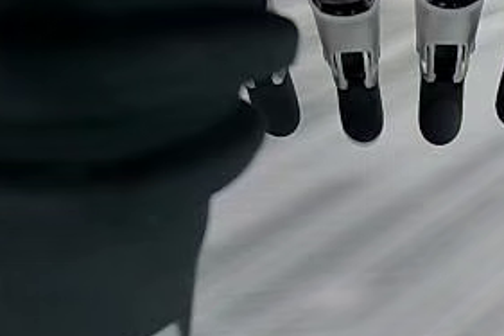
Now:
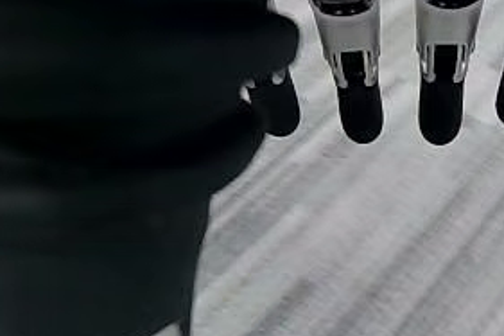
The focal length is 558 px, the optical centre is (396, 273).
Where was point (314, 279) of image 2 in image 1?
[360, 183]
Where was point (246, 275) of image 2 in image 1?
[300, 162]
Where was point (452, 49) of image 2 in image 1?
on the gripper
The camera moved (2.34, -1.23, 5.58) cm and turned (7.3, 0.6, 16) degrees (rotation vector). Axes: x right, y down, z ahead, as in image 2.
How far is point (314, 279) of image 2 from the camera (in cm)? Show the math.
Match in image 1: (360, 183)
Lens distortion: small
Without the rotation = (360, 183) rotated by (-7.3, -0.6, -16) degrees = (341, 268)
Parallax in x = 341 − 314 = 27 px
Pixels from centre = 341 − 396 = -55 px
Depth = (focal length × move right − pixels from centre × move ahead) ÷ parallax = (558 × 2.34 − (-55) × 5.58) ÷ 27 = (1305.72 − (-306.9)) ÷ 27 = 1612.62 ÷ 27 = 59.7 cm
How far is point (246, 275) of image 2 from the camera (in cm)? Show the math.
Match in image 1: (300, 162)
Lens distortion: small
Without the rotation = (300, 162) rotated by (-7.3, -0.6, -16) degrees = (279, 264)
Parallax in x = 279 − 246 = 33 px
Pixels from centre = 279 − 396 = -117 px
Depth = (focal length × move right − pixels from centre × move ahead) ÷ parallax = (558 × 2.34 − (-117) × 5.58) ÷ 33 = (1305.72 − (-652.86)) ÷ 33 = 1958.58 ÷ 33 = 59.4 cm
